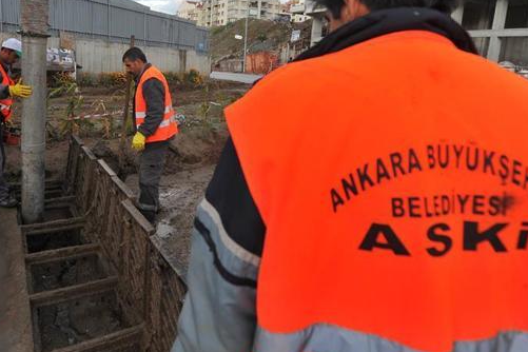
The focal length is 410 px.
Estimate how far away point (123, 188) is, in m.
3.57
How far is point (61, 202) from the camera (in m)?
5.22
